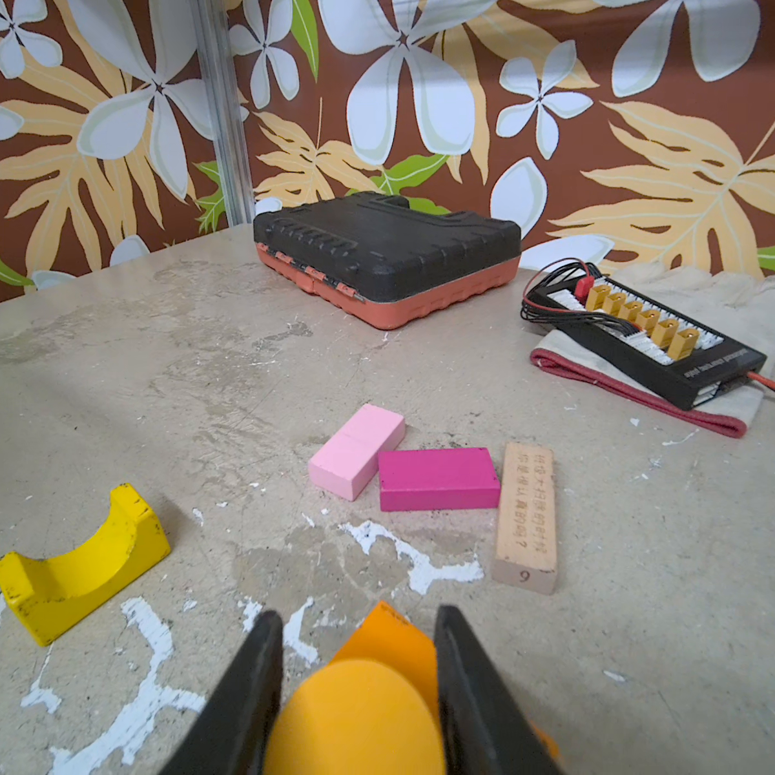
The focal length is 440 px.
(1) distance gripper fingertips→the orange cylinder at (353, 718)?
1) 3.3 cm
2) 4.9 cm
3) 2.3 cm
Solution: 3
